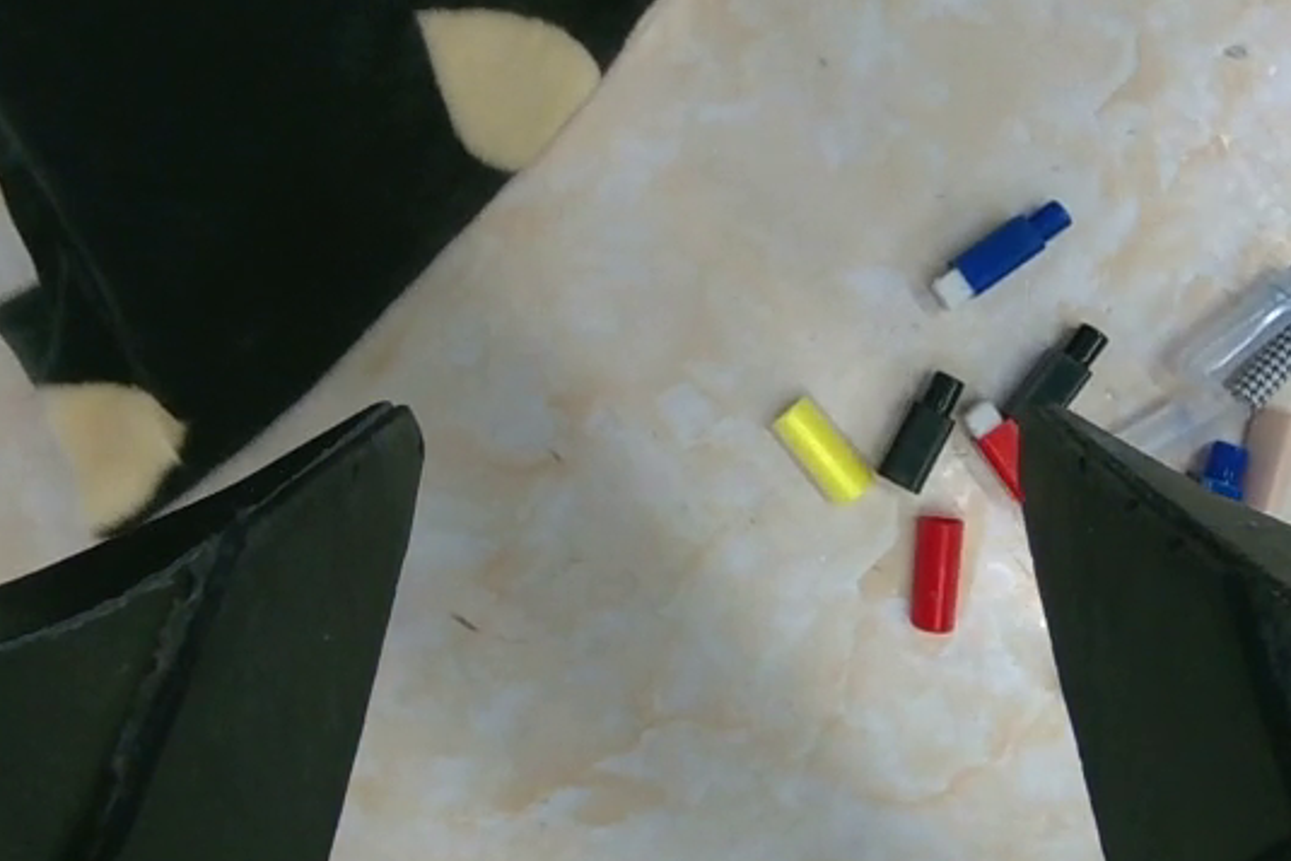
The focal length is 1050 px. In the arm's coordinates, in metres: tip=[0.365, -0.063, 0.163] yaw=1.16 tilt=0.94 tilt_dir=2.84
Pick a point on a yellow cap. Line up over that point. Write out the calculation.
Yellow cap: at (807, 432)
Going straight down, the gripper lands at: (793, 400)
Gap right in the image ~ 0.004 m
Gap up in the image ~ -0.009 m
Image right, in the arm's axes = (cos(yaw), sin(yaw)) = (cos(1.16), sin(1.16)) = (0.399, 0.917)
Image up, in the arm's axes = (-sin(yaw), cos(yaw)) = (-0.917, 0.399)
Move = gap right * image right + gap up * image up = 0.004 * (0.399, 0.917) + (-0.009) * (-0.917, 0.399) = (0.010, 0.000) m
Target = tip + move = (0.365, -0.063) + (0.010, 0.000) = (0.375, -0.063) m
Distance to move = sqrt(0.010**2 + 0.000**2) = 0.010 m
Lined up already (within 0.02 m)? 0.010 < 0.02, so yes
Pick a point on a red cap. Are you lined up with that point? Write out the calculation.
Red cap: at (935, 570)
Going straight down, the gripper lands at: (793, 400)
Gap right in the image ~ 0.039 m
Gap up in the image ~ -0.046 m
Image right, in the arm's axes = (cos(yaw), sin(yaw)) = (cos(1.16), sin(1.16)) = (0.399, 0.917)
Image up, in the arm's axes = (-sin(yaw), cos(yaw)) = (-0.917, 0.399)
Move = gap right * image right + gap up * image up = 0.039 * (0.399, 0.917) + (-0.046) * (-0.917, 0.399) = (0.058, 0.017) m
Target = tip + move = (0.365, -0.063) + (0.058, 0.017) = (0.423, -0.046) m
Distance to move = sqrt(0.058**2 + 0.017**2) = 0.060 m
Lined up (within 0.02 m)? 0.060 >= 0.02, so no
